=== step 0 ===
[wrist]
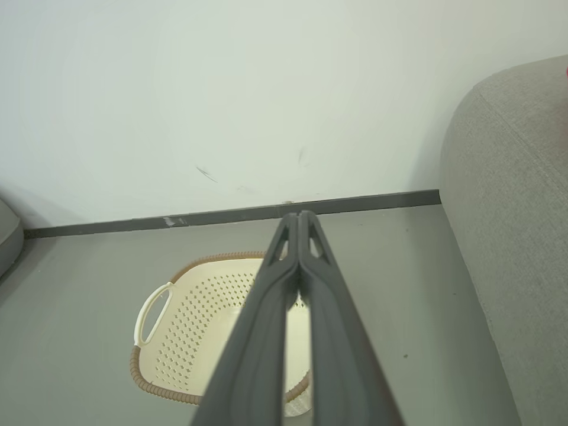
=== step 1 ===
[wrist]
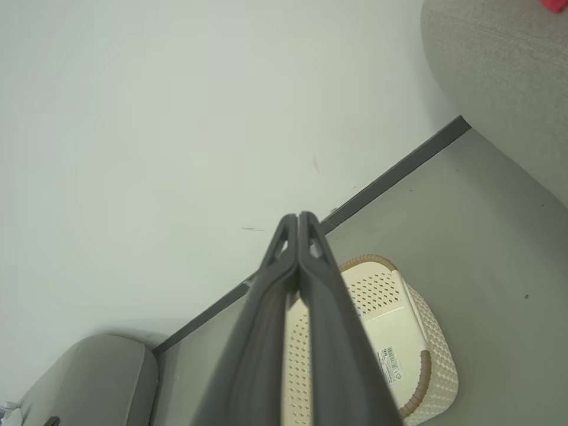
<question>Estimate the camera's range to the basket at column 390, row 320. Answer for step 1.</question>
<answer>~524 mm.</answer>
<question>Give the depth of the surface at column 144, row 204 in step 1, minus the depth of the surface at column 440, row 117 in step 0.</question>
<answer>154 mm.</answer>
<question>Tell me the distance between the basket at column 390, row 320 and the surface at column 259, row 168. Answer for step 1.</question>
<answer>~400 mm.</answer>
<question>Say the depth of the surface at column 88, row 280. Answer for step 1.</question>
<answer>~889 mm.</answer>
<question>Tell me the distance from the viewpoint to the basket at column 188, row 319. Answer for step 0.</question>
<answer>~552 mm.</answer>
